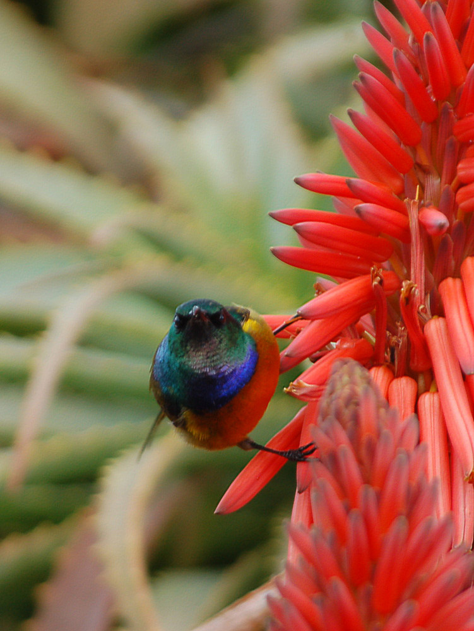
Would the bird go between two walls 3.2 cm apart?
A. Yes
B. No
B
Estimate the distance between the camera and the bird.
A. 39.3 cm
B. 73.0 cm
C. 21.1 cm
D. 11.4 cm
A
